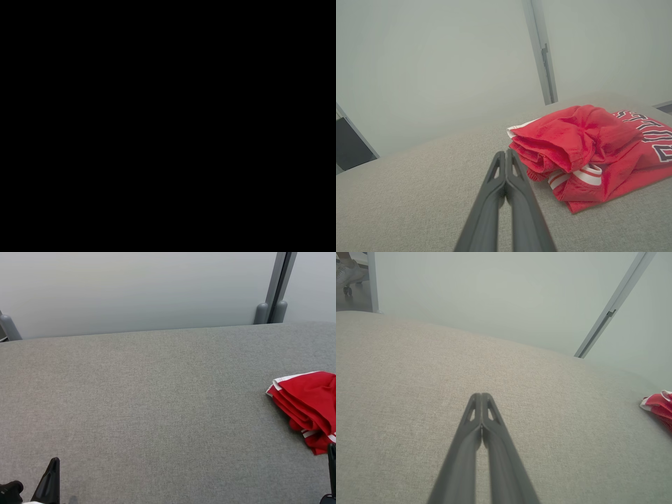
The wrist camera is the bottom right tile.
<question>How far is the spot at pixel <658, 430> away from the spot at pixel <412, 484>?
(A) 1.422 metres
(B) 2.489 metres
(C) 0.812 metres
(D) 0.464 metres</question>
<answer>(D)</answer>
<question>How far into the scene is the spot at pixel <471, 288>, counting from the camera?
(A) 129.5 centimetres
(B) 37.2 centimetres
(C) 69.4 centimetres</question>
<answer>(C)</answer>
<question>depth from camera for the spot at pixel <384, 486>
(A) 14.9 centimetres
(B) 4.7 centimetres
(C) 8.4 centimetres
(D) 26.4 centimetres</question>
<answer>(A)</answer>
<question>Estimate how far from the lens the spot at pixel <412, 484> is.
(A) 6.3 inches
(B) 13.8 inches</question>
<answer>(A)</answer>
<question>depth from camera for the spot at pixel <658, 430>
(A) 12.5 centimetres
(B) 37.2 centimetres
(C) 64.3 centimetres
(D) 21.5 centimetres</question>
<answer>(B)</answer>
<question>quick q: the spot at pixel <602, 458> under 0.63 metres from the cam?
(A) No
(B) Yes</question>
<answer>(B)</answer>
